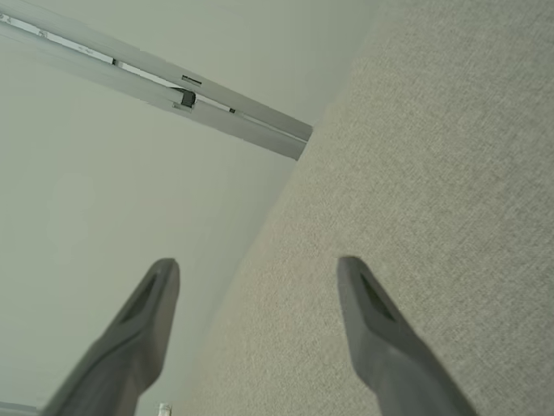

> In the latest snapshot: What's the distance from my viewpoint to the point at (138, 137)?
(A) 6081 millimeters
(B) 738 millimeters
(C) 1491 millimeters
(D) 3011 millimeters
B
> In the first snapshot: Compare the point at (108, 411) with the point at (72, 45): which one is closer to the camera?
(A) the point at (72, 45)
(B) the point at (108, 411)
B
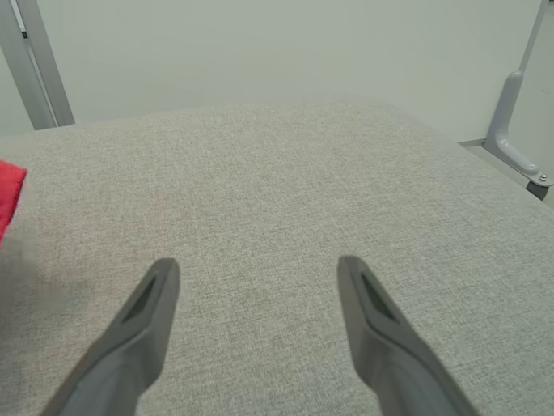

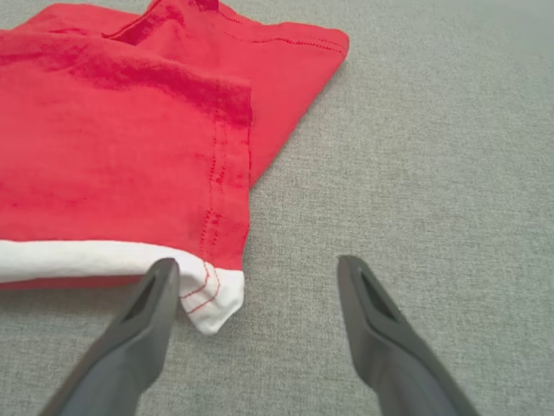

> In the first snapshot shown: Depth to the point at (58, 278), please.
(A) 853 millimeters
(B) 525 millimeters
A
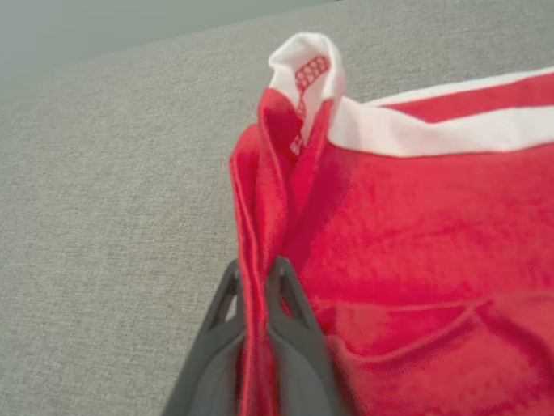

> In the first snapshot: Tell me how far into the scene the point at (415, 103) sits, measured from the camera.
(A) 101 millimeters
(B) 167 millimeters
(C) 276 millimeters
C
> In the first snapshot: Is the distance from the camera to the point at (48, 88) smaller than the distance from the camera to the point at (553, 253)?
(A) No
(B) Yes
A
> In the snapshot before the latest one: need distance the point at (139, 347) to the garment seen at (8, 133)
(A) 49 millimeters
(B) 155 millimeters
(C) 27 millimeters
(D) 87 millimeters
B
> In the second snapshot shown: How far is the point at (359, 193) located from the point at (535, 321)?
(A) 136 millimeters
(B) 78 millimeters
A
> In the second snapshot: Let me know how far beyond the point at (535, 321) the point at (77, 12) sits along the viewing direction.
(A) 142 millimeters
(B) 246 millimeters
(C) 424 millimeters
C
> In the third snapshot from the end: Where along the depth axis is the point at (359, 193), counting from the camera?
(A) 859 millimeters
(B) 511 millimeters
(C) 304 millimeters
C
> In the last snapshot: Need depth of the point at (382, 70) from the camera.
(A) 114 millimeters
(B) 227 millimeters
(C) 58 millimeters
B
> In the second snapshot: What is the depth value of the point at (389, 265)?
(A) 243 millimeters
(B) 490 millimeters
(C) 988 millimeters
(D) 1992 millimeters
A
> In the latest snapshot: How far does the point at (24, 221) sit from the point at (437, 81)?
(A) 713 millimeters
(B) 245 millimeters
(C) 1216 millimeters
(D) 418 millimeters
B
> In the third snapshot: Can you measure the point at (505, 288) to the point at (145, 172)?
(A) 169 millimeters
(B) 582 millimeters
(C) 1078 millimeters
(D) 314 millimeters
A
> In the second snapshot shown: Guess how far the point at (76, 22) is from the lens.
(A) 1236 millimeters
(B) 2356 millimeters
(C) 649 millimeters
C
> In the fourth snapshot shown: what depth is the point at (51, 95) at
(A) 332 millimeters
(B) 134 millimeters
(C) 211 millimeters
A
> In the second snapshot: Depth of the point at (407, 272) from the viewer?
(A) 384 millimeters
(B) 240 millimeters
B
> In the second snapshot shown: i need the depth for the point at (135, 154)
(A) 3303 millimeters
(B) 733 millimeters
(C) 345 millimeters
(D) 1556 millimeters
C
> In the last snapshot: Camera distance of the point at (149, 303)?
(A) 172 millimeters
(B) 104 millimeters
A
